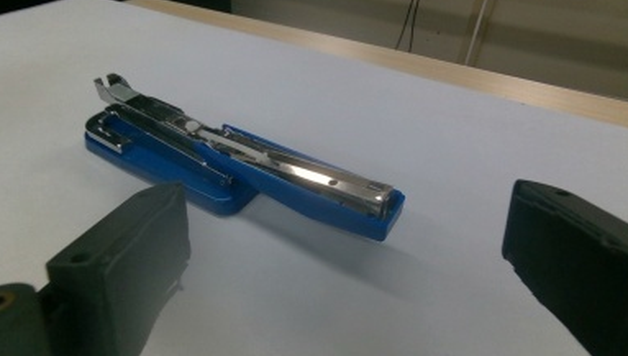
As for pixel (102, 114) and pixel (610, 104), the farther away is pixel (610, 104).
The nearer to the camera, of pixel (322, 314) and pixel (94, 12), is pixel (322, 314).
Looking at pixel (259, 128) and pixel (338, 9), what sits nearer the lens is pixel (259, 128).
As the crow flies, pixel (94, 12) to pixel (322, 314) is 49.4 centimetres.
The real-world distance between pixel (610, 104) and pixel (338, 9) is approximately 122.5 centimetres.
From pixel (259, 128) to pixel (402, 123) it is 10.7 centimetres.
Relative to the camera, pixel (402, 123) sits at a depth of 27.0 centimetres.
